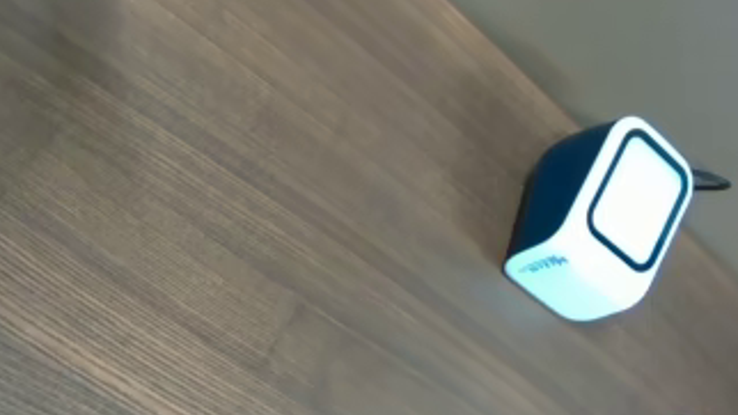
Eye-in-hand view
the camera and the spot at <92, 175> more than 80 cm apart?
No.
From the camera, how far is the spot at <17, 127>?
35.0 cm.
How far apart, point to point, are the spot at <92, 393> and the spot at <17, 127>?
Approximately 13.5 cm.
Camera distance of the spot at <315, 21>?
Somewhere near 49.0 cm.
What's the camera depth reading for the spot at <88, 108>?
The camera is 37.6 cm from the spot at <88, 108>.
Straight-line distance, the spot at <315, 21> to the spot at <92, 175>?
My estimate is 19.3 cm.
